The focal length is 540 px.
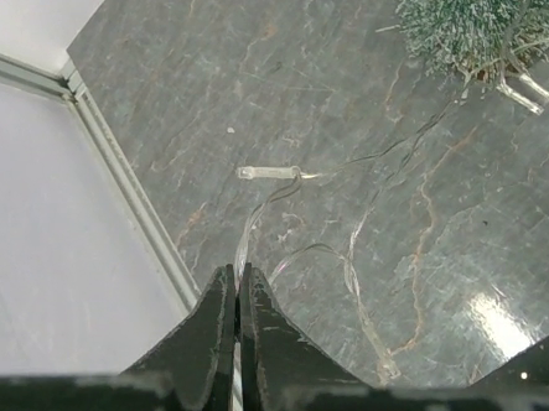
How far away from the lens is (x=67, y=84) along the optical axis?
2.789 ft

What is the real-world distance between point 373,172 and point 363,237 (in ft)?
0.220

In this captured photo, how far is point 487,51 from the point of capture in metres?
0.433

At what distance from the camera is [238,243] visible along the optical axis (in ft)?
2.057

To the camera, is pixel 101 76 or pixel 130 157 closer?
pixel 130 157

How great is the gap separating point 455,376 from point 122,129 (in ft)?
1.709

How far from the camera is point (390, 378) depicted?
0.525 meters

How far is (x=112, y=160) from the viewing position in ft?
2.471

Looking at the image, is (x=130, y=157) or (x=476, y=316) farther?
(x=130, y=157)

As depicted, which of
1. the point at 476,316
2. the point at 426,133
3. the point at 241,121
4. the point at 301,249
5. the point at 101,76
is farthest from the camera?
the point at 101,76

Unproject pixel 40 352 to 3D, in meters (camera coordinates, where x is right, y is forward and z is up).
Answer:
(-0.224, 0.500, -0.140)

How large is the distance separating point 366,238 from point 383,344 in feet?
0.349

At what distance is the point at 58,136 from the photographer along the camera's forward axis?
0.781 meters

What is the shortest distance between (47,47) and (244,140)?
390mm

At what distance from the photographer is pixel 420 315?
1.701ft

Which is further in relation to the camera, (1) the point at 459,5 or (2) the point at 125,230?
(2) the point at 125,230

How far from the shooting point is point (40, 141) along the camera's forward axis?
74.1 cm

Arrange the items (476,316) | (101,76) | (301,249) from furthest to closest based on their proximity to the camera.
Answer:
(101,76) → (301,249) → (476,316)

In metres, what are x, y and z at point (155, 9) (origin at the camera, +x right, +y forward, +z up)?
(-0.166, 0.736, 0.273)

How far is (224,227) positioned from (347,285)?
0.167 metres

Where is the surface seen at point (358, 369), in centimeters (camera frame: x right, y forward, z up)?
(8.3, 54.1, -16.4)

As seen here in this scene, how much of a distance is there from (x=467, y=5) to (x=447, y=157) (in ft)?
0.548

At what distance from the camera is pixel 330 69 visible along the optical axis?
1.950 feet
